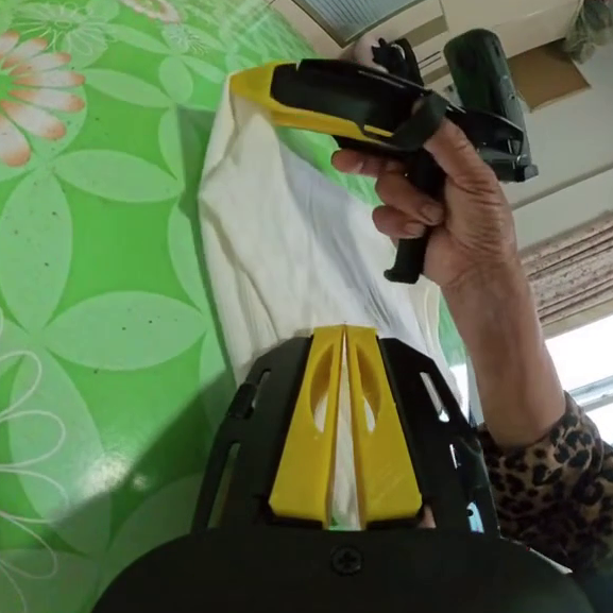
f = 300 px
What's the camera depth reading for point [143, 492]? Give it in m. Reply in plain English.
The depth is 0.086 m.

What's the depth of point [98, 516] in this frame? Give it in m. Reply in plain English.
Point [98, 516] sits about 0.070 m away.

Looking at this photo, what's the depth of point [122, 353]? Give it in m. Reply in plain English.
The camera is 0.102 m from point [122, 353].

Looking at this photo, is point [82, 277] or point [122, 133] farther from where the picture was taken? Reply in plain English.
The farther one is point [122, 133].

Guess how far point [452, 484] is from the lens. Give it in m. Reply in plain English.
Around 0.058 m.

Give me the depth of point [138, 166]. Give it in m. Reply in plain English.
Maybe 0.136 m.

